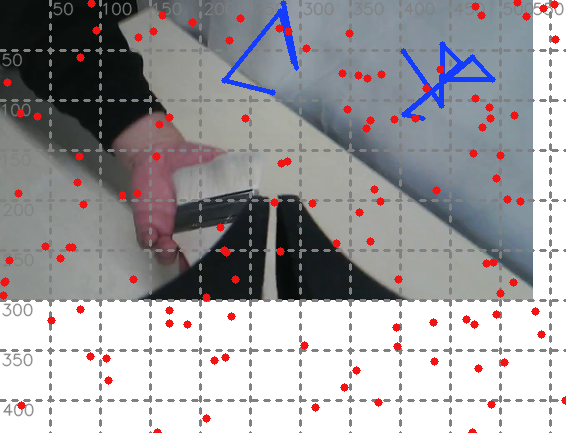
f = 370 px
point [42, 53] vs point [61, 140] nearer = point [42, 53]
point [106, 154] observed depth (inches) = 22.0
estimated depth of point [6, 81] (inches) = 24.0
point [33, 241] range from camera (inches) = 18.2
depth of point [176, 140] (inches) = 13.9
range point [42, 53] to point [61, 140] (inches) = 10.6
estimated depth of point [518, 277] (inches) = 21.6
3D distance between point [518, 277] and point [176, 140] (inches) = 21.1
